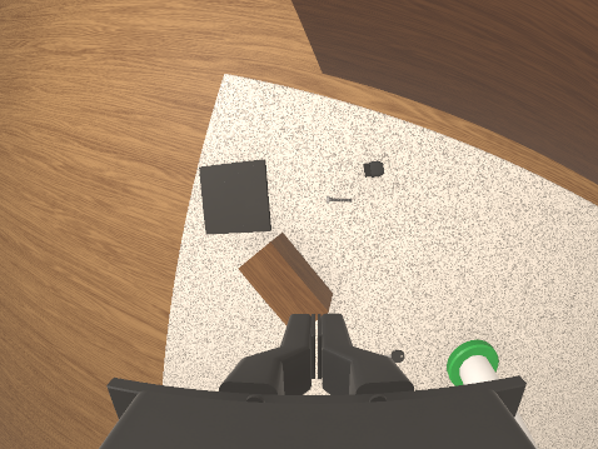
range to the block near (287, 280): 0.44 meters
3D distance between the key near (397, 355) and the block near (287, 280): 0.23 meters
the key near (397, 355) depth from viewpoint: 0.50 meters
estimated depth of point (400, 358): 0.50 meters
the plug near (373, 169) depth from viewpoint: 0.45 meters
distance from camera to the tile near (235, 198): 0.50 meters
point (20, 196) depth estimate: 1.63 meters
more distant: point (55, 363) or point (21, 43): Point (55, 363)
